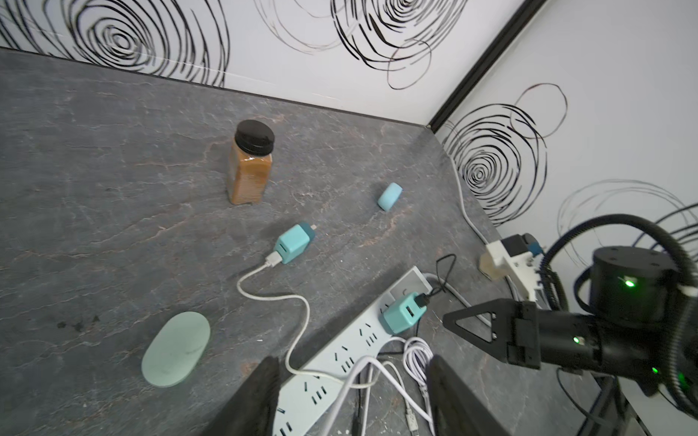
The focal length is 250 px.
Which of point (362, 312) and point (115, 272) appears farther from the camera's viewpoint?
point (362, 312)

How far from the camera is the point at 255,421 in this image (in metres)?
0.072

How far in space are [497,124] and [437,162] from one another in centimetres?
19.0

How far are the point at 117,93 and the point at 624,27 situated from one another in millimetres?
886

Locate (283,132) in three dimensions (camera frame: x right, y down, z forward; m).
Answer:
(-0.121, -0.148, 0.472)

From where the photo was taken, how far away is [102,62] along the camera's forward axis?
39.9cm

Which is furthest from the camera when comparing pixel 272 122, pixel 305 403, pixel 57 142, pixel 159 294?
pixel 272 122

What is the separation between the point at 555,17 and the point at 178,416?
920 mm

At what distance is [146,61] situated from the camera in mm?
422

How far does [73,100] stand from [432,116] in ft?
2.590

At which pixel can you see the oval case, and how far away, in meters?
[176, 348], 0.223 meters

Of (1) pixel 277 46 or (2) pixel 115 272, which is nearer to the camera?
(2) pixel 115 272

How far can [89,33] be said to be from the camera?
37.5 cm

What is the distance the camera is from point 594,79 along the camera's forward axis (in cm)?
52.4

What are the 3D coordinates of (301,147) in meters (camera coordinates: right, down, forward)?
(-0.088, -0.124, 0.475)

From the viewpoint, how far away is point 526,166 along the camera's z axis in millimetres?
634

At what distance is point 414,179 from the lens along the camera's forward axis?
0.596m

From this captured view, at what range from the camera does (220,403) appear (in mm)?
236
